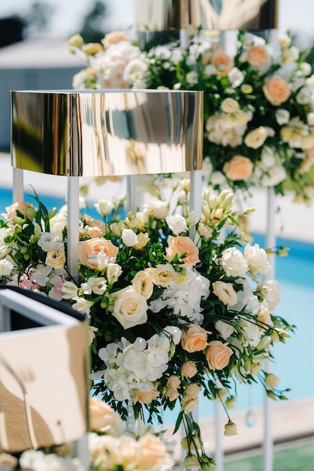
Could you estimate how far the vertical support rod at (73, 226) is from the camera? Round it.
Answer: Around 206 cm.
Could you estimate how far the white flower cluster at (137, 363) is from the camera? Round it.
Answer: Around 200 cm.
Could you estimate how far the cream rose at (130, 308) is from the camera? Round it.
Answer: Around 199 cm.
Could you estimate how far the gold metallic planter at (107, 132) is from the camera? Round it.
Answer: Around 205 cm.
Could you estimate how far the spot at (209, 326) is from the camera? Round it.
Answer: Around 214 cm.
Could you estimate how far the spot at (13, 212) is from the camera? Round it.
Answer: Around 219 cm.
